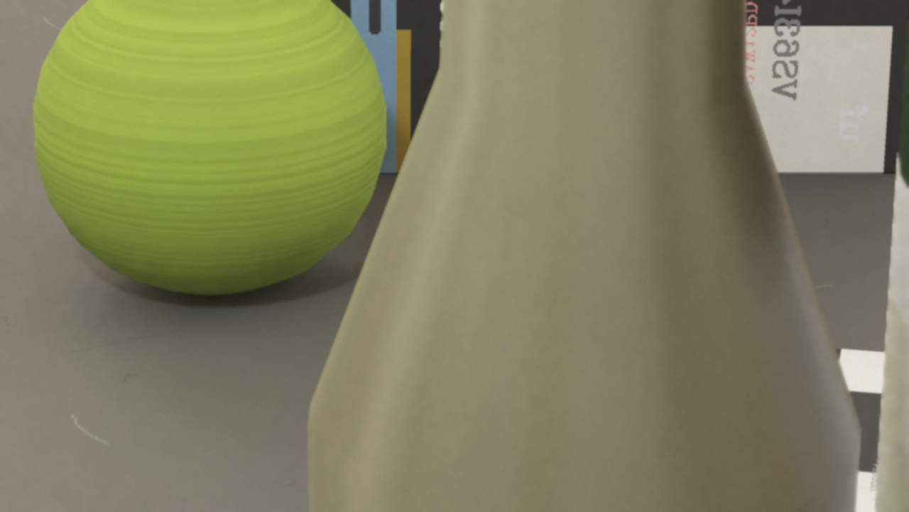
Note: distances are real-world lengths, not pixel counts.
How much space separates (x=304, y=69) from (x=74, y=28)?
57 millimetres

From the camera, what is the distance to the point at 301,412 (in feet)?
2.17

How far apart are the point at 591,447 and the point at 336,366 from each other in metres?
0.03

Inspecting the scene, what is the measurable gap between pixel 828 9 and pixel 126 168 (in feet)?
0.68

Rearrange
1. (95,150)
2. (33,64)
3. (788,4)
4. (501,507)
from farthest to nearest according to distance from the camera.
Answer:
1. (33,64)
2. (788,4)
3. (95,150)
4. (501,507)

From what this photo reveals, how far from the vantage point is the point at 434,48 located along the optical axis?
79.2 cm

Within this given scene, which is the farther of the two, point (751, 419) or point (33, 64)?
point (33, 64)

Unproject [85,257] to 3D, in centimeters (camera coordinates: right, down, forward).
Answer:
(-9.1, 0.0, 74.7)

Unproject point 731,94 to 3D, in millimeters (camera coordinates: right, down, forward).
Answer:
(28, -16, 307)

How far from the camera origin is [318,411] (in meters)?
0.32

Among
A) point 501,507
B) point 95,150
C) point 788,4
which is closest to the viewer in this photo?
point 501,507

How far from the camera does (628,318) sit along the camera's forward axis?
300 millimetres

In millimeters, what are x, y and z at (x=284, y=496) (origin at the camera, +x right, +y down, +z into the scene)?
(-35, 50, 624)

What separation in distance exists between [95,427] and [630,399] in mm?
367

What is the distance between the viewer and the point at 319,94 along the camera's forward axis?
0.69 meters

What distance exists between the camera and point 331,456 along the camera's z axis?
0.32 m

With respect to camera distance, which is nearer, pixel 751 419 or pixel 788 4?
pixel 751 419

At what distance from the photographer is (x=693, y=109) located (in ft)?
0.99

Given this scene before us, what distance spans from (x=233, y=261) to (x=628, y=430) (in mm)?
402

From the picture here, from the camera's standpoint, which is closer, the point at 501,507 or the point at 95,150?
the point at 501,507

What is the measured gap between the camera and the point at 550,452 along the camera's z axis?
301mm

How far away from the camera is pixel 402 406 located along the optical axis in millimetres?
308

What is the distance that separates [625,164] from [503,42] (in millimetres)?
17
